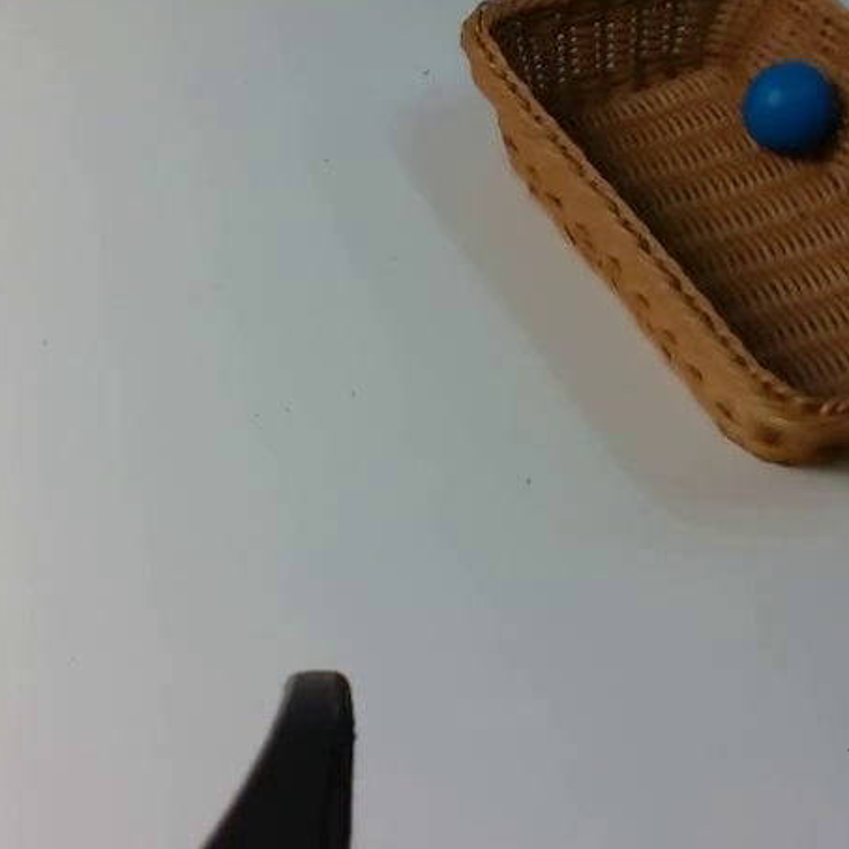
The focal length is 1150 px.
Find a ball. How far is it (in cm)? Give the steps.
Pixel: (791, 105)
Edges: (791, 60), (791, 156)
Size in pixels = 156 − 60 = 96 px
Real size ≈ 4.9 cm
Distance = focal length × real size ÷ size in pixels = 1150 × 4.9 ÷ 96 = 58.7 cm
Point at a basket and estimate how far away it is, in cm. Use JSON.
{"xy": [606, 250], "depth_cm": 53.8}
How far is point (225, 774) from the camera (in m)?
0.411
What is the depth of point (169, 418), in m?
0.512
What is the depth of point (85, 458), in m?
0.499
